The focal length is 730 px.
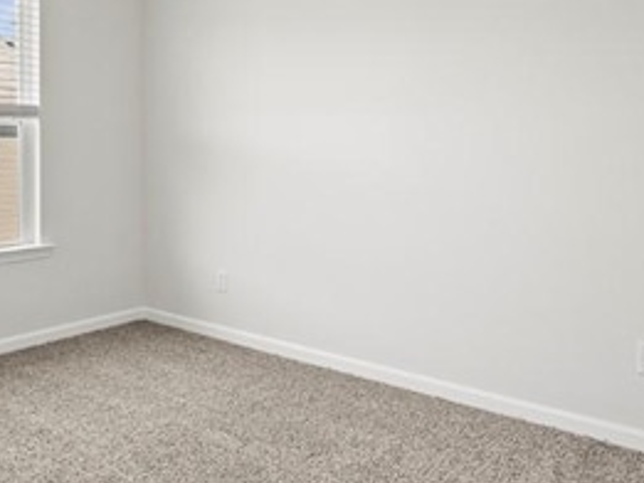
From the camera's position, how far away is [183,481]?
8.63ft

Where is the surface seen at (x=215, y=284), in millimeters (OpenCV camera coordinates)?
(-660, 260, 4468)

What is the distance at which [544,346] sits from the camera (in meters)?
3.45

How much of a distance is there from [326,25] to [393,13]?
0.38 m

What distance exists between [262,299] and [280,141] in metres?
0.91

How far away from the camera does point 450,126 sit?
357 centimetres

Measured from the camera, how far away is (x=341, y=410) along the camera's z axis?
11.3 ft

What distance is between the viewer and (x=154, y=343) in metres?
4.26

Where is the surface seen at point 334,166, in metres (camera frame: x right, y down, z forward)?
(0.04, -0.40, 3.93)

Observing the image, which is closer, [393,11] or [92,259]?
[393,11]

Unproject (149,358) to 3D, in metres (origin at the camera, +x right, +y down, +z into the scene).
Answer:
(-0.96, 0.65, 3.99)

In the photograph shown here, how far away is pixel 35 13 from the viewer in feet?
12.7

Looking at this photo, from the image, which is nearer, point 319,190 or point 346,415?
point 346,415

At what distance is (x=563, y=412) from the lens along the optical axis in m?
3.43

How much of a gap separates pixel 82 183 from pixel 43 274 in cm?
61

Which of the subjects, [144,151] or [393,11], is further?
[144,151]

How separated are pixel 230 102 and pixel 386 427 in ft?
6.63

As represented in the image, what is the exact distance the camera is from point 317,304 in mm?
4082

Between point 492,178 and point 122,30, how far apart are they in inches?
96.2

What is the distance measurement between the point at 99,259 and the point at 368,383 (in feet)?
5.91

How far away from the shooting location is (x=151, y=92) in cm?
460
